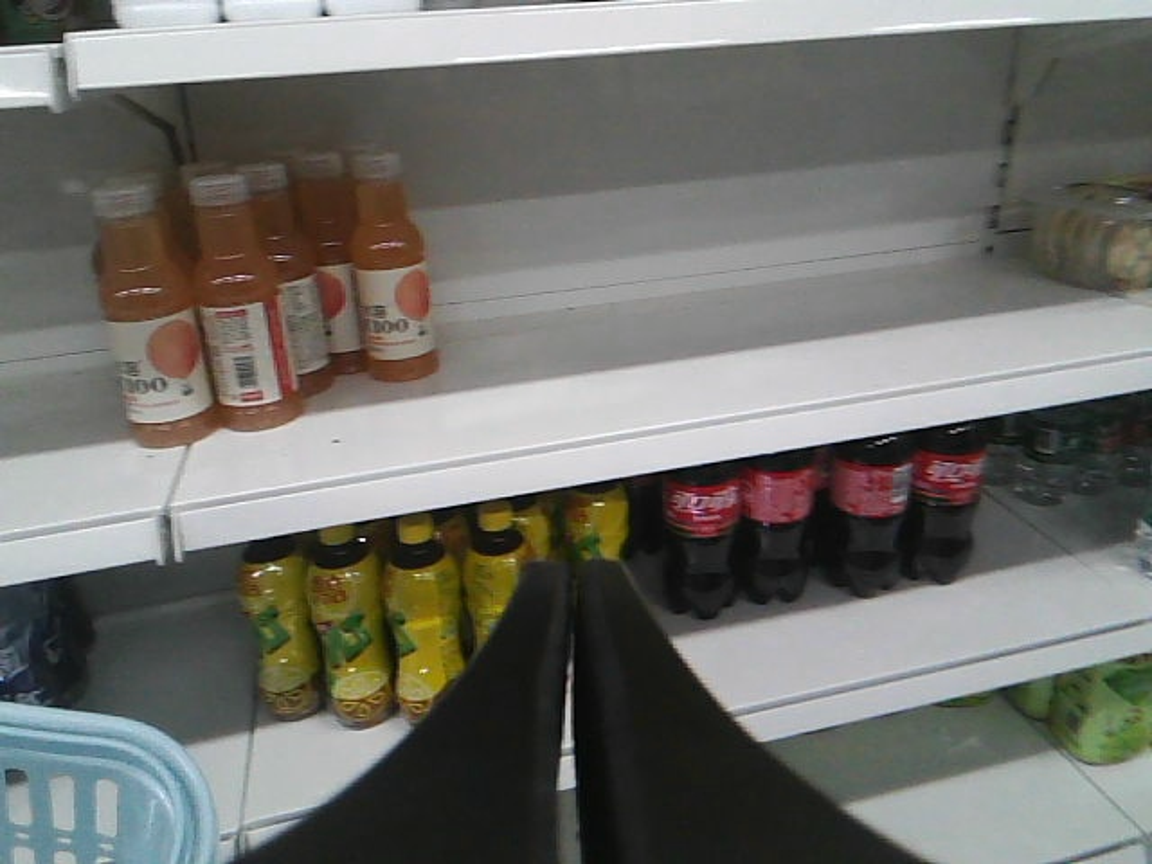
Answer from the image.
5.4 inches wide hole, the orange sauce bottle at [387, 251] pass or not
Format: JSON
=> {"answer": true}
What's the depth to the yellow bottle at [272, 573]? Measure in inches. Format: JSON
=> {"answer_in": 30.5}
